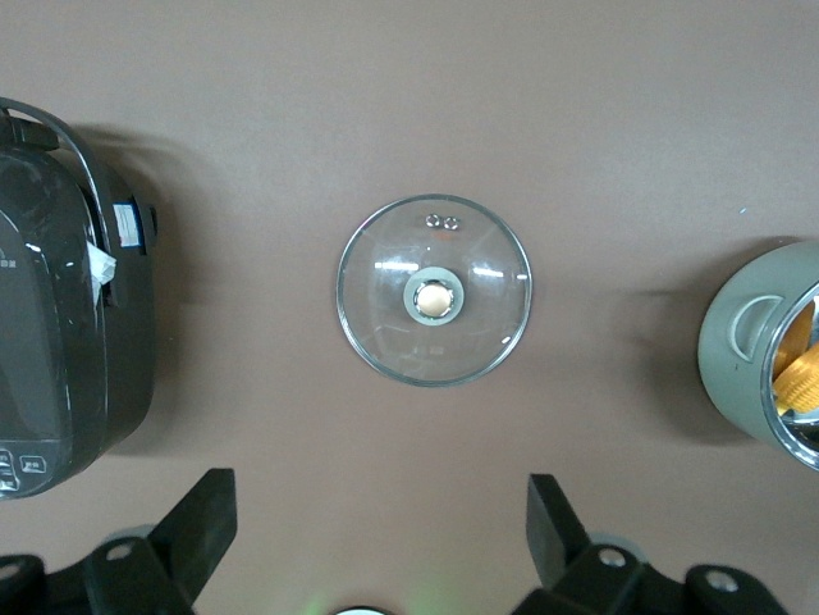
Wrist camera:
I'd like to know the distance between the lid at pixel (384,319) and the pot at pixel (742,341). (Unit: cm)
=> 39.5 centimetres
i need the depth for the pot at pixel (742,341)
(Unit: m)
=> 0.514 metres
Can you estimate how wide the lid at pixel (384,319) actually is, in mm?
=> 243 millimetres
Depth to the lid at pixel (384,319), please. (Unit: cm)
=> 62.0 centimetres
